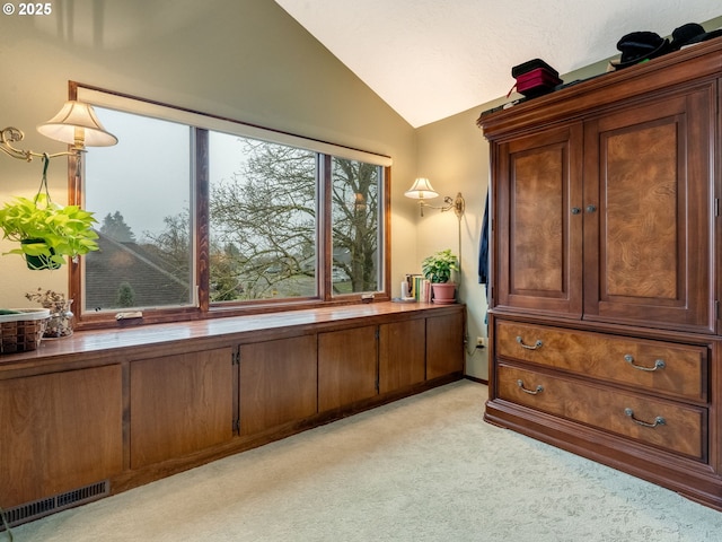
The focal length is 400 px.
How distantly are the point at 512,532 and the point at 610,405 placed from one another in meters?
0.98

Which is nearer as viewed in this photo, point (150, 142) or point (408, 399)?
point (150, 142)

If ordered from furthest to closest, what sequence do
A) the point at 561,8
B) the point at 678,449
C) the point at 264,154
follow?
the point at 264,154 → the point at 561,8 → the point at 678,449

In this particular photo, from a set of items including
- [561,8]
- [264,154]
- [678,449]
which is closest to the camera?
[678,449]

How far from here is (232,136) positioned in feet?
9.75

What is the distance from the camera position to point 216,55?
110 inches

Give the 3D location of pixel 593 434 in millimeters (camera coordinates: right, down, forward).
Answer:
(1316, 921, 2246)

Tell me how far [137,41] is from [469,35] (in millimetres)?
2261

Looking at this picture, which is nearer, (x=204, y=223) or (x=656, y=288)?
(x=656, y=288)

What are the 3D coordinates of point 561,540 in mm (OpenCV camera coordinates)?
(808, 1086, 1604)

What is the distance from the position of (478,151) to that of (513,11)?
3.82 ft

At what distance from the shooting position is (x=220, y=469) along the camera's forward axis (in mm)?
2188

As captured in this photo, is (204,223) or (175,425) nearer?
(175,425)

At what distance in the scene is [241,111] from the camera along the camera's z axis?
2930mm

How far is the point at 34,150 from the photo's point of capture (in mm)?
2186

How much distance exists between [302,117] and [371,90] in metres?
0.88

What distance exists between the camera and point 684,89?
6.25 feet

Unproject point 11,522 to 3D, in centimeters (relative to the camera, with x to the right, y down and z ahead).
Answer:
(-149, 107, 169)

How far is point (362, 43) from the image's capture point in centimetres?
328

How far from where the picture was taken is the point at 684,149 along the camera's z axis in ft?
6.29

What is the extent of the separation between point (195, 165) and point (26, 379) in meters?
1.64

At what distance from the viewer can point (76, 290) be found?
230 cm

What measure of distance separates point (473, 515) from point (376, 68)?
3.38 m
